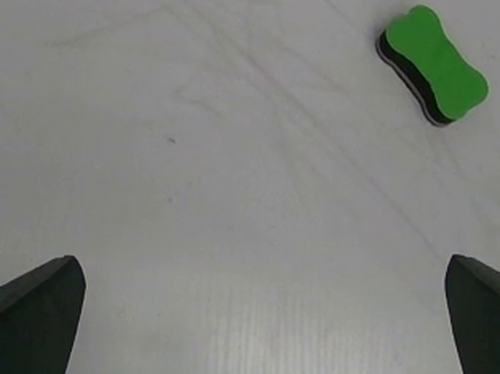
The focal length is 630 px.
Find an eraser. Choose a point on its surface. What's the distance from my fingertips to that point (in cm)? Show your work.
Where the fingertips would meet: pixel (261, 270), depth ≈ 14.9 cm
Eraser: pixel (433, 66), depth ≈ 38.2 cm
Ahead = object depth - fingertip depth = 38.2 - 14.9 = 23.3 cm
Right of the fingertips ≈ 10.2 cm
Down from the fingertips ≈ -9.8 cm
Total distance = sqrt(ahead^2 + right^2 + down^2) = sqrt(23.3^2 + 10.2^2 + (-9.8)^2) = 27.3 cm
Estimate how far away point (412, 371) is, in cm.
35.0
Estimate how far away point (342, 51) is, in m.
0.384
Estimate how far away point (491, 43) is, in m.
0.414
